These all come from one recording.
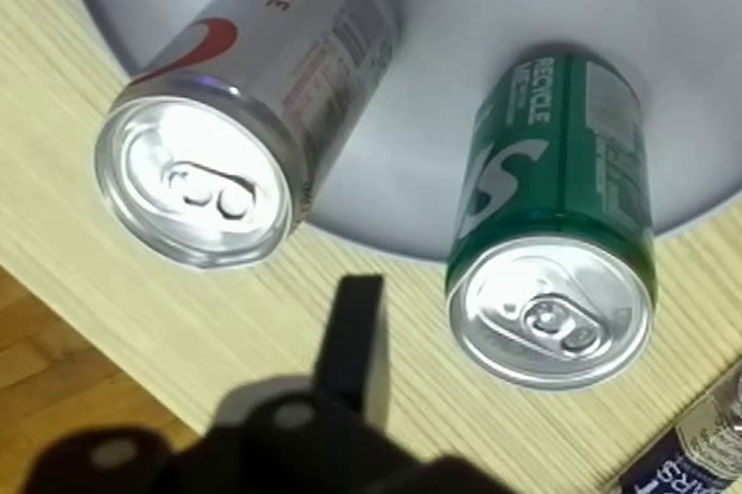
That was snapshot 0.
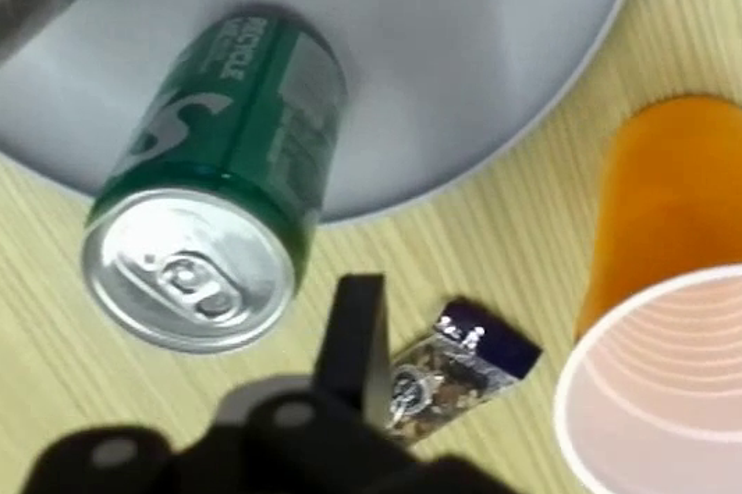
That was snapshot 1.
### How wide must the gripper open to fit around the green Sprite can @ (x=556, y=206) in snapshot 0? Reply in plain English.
5.2 centimetres, roughly.

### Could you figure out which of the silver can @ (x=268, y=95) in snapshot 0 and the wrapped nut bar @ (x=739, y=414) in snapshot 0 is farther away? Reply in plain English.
My answer is the wrapped nut bar.

